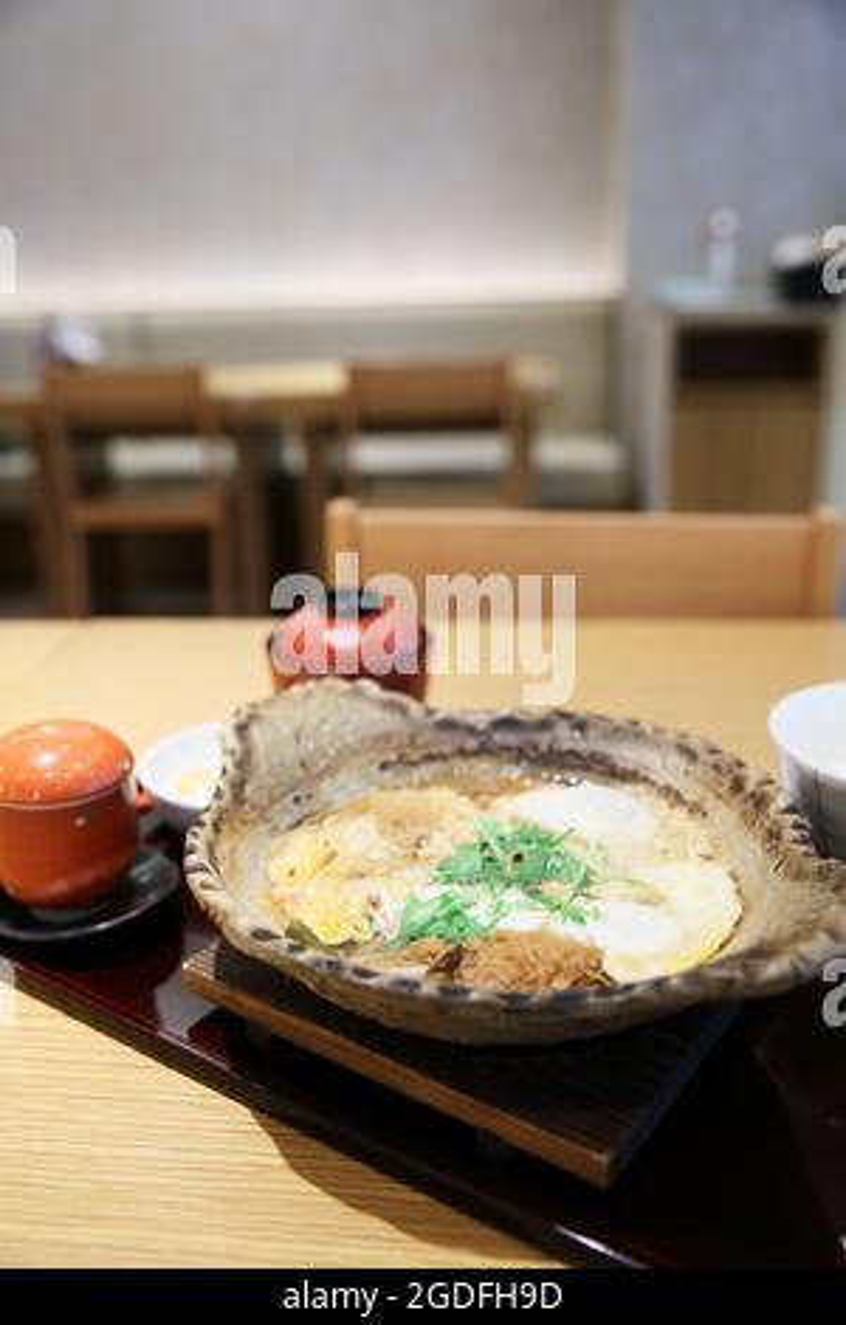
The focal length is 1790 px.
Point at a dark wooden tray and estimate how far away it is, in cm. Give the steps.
Position in the image: (489, 1083)
Opposite edges: (190, 988), (664, 1112)
Span in the image = √((664 − 190)² + (1112 − 988)²) = 490 px
Physical span ≈ 19.9 cm
Depth = focal length × physical span / span in the image = 1790 × 19.9 / 490 = 72.7 cm
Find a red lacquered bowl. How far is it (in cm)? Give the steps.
Position in the image: (351, 644)
Opposite edges: (269, 641), (427, 646)
Span in the image = √((427 − 269)² + (646 − 641)²) = 158 px
Physical span ≈ 9.0 cm
Depth = focal length × physical span / span in the image = 1790 × 9.0 / 158 = 102.0 cm
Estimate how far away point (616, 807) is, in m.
0.861
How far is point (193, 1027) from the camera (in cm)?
79.4
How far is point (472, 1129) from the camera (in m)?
0.731
